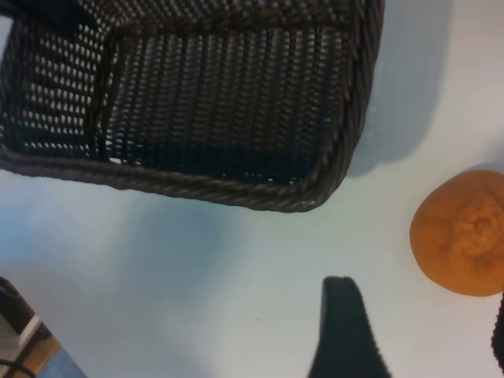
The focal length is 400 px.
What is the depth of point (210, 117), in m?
0.39
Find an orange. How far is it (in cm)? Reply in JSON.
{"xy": [465, 237], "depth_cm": 26.6}
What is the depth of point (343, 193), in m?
0.37
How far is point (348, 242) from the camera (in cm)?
35.9
